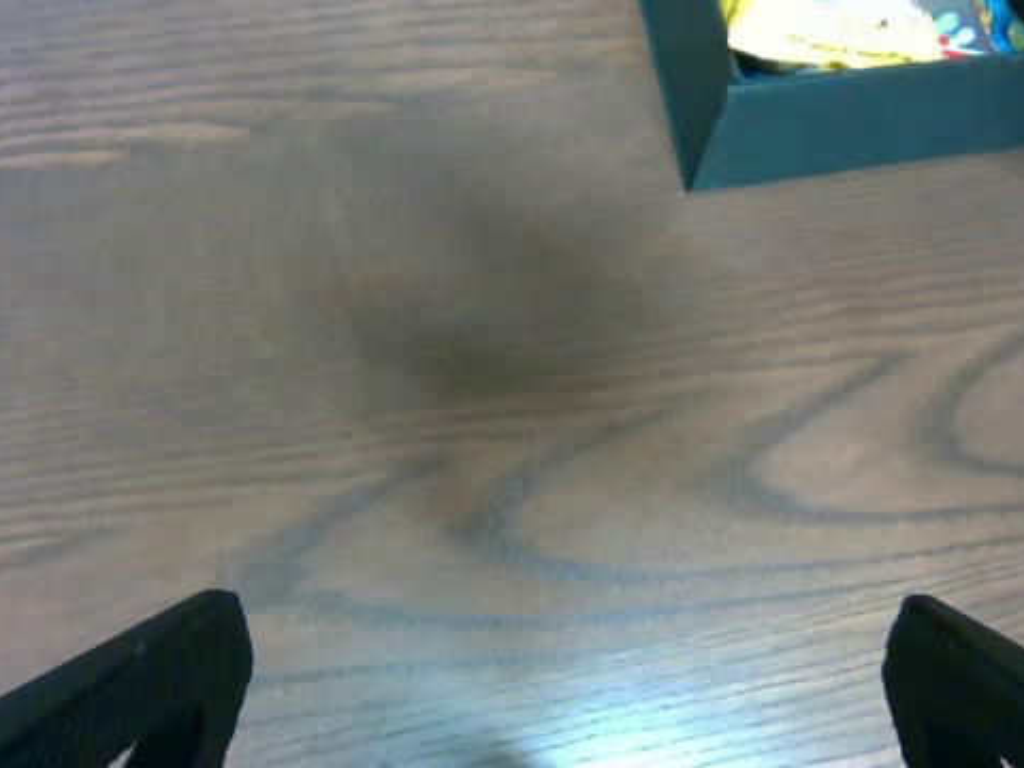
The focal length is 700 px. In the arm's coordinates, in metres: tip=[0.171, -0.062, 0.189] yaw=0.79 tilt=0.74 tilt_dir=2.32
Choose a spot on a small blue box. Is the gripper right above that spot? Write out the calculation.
Small blue box: at (773, 129)
Where the gripper would land: (542, 600)
Error right in the picture ≈ 0.094 m
Error up in the picture ≈ 0.192 m
Picture right, in the arm's axes = (cos(yaw), sin(yaw)) = (cos(0.79), sin(0.79)) = (0.704, 0.710)
Picture up, in the arm's axes = (-sin(yaw), cos(yaw)) = (-0.710, 0.704)
Move = error right * picture right + error up * picture up = 0.094 * (0.704, 0.710) + 0.192 * (-0.710, 0.704) = (-0.070, 0.202) m
New position = tip + move = (0.171, -0.062) + (-0.070, 0.202) = (0.101, 0.140) m
Distance to move = sqrt((-0.070)^2 + 0.202^2) = 0.214 m
Lined up (within 0.02 m)? 0.214 >= 0.02, so no
